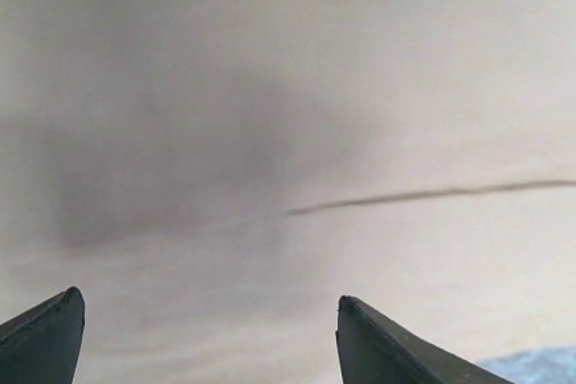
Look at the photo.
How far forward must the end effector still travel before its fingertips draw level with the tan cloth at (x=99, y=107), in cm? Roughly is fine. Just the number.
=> 6
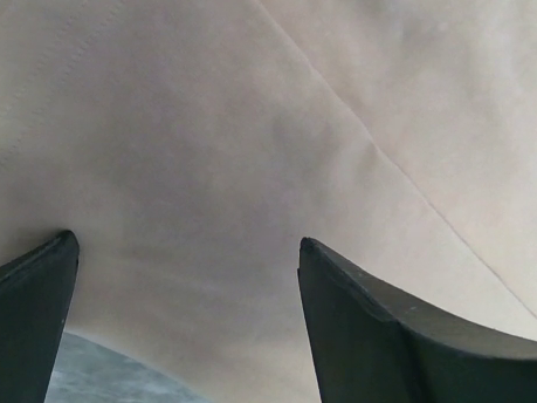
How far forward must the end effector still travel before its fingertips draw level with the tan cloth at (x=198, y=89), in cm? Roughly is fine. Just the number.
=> 3
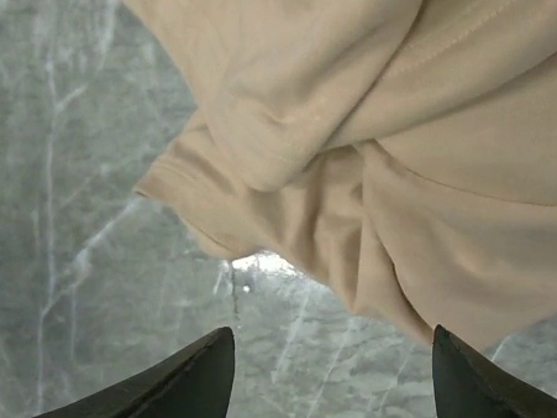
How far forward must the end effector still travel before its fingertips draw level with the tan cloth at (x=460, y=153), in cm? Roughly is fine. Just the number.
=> 6
